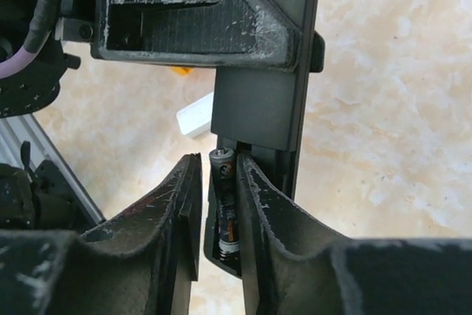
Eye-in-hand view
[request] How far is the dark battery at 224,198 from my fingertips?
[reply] Looks like 1.5 cm.
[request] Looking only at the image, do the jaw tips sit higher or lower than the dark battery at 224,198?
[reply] In the image, the jaw tips appear higher than the dark battery at 224,198.
